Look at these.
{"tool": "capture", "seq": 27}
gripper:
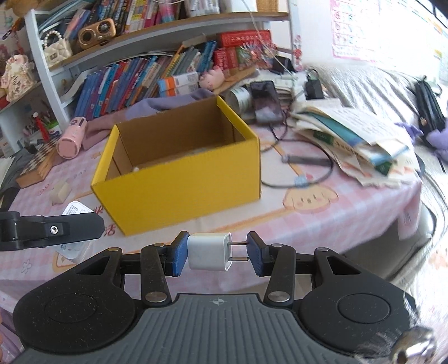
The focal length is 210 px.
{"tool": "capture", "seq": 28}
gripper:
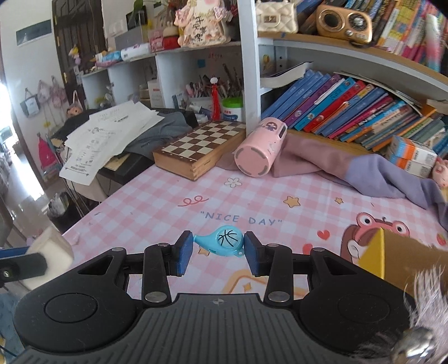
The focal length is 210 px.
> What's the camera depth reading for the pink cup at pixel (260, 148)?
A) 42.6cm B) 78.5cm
A
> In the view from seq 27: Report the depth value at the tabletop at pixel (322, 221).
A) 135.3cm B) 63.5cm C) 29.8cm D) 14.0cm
C
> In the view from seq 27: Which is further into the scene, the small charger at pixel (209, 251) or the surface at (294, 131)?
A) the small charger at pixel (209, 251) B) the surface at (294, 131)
B
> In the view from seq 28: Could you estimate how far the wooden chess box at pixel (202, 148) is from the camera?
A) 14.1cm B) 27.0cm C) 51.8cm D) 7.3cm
C
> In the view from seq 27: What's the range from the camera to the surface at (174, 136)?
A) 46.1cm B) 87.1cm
A
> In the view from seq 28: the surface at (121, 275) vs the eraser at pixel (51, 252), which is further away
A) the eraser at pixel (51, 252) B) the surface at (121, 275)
A
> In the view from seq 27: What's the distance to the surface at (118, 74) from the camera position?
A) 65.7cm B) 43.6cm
A
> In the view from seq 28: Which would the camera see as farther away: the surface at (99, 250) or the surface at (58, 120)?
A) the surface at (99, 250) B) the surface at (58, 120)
B
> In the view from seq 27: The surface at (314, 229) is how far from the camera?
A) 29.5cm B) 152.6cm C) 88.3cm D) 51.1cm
A
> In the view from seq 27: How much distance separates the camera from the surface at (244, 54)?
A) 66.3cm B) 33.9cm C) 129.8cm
A
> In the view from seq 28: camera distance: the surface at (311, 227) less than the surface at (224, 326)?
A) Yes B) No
B
